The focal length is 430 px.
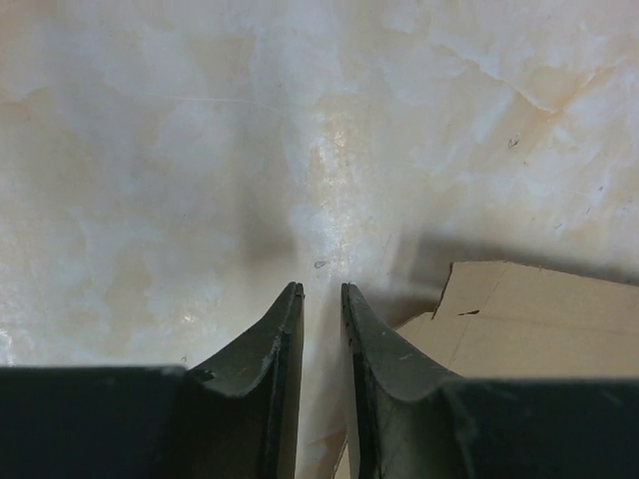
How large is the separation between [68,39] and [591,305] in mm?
266

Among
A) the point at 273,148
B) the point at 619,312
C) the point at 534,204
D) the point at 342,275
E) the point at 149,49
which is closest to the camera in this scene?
the point at 149,49

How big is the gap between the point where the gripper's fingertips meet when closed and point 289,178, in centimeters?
4.4

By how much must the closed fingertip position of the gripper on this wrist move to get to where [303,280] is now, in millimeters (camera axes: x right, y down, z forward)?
(-7, -3, 24)

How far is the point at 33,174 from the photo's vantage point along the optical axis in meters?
0.130

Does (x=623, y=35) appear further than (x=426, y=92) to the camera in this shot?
Yes

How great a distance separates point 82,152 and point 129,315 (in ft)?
0.193

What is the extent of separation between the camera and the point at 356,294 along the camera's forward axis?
132 mm

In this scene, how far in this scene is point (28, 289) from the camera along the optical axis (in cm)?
14.0

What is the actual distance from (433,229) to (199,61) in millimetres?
114

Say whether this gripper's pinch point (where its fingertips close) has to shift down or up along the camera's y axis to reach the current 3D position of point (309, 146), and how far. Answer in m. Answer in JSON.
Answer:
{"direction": "up", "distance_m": 0.053}

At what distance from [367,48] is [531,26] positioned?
0.073 m

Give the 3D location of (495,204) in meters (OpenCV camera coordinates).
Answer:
(0.080, -0.016, 0.194)

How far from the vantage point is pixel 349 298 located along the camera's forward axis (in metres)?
0.127

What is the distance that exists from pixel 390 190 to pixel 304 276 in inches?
1.94

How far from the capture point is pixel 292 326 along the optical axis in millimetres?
104

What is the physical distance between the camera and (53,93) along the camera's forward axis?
125mm

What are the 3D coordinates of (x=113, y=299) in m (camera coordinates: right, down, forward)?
(-0.072, 0.021, 0.150)

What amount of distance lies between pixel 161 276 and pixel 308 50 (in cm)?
9.4

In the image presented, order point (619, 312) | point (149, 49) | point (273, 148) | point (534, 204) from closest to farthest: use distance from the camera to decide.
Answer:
point (149, 49), point (273, 148), point (534, 204), point (619, 312)

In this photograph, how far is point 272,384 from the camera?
0.068 metres

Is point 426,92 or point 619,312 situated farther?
point 619,312

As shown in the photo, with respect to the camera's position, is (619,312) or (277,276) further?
(619,312)

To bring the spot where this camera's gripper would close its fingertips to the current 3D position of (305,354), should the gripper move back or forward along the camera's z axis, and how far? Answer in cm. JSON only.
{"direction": "forward", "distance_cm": 3.7}

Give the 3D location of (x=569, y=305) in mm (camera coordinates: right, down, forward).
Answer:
(134, 36, 230)

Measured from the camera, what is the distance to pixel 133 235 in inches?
5.73

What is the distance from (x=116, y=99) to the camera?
0.429 feet
